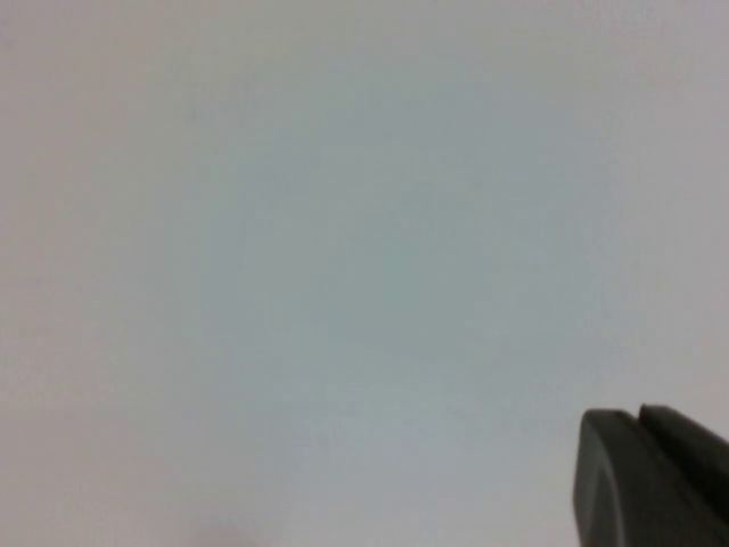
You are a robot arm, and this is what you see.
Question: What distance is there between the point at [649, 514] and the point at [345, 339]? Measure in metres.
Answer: roughly 0.433 m

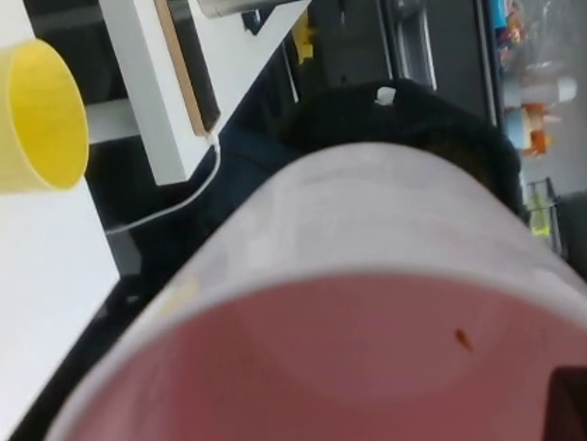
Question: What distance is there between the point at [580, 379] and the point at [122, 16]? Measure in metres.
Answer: roughly 0.616 m

